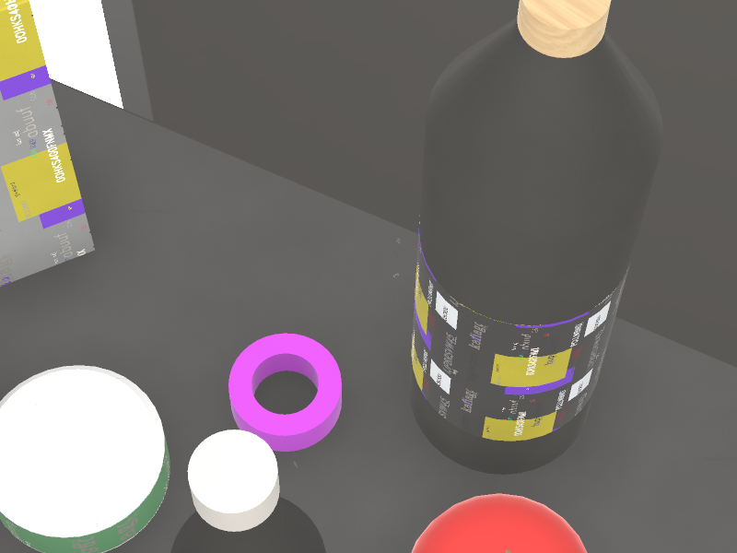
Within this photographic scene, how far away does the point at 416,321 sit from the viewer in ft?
2.535

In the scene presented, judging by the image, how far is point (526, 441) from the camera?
2.636 feet

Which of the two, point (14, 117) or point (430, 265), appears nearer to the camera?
point (430, 265)

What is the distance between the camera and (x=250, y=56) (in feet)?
4.083

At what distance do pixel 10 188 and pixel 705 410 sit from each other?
0.347 m

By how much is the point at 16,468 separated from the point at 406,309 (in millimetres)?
208

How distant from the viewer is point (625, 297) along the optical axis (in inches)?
50.47

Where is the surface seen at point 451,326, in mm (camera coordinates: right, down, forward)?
(34, 21, 727)

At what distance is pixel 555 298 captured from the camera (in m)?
0.681

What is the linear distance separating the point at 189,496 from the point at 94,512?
5.6 cm

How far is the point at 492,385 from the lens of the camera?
75.3cm

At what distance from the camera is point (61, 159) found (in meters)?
0.814

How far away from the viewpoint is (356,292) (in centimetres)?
88.2

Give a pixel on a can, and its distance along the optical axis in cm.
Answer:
(80,460), 80.0 cm

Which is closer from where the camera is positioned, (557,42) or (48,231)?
(557,42)

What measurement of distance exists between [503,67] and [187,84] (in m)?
0.734

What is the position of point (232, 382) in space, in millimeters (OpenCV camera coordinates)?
(-64, 50, 837)

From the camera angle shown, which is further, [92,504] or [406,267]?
[406,267]
